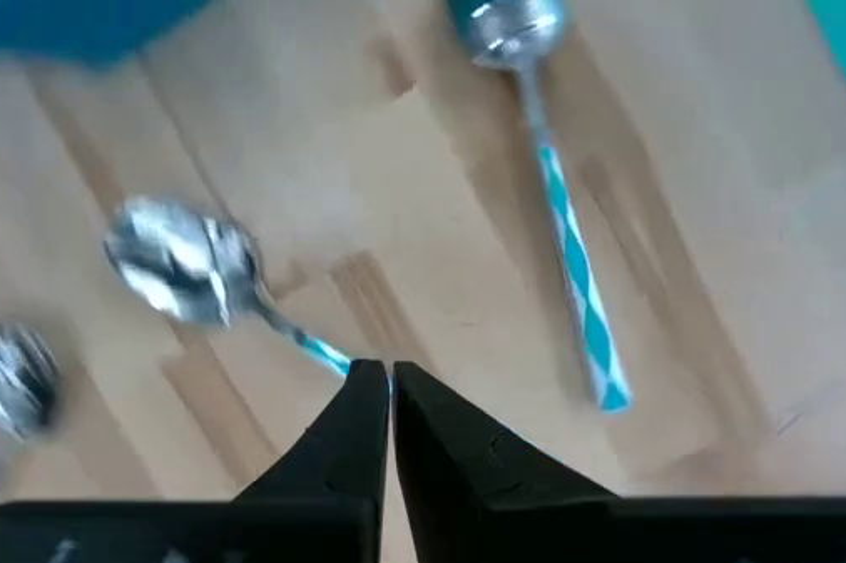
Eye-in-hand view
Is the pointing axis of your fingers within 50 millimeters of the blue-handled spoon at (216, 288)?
Nope
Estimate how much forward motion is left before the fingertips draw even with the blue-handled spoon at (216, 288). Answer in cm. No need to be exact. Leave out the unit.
10
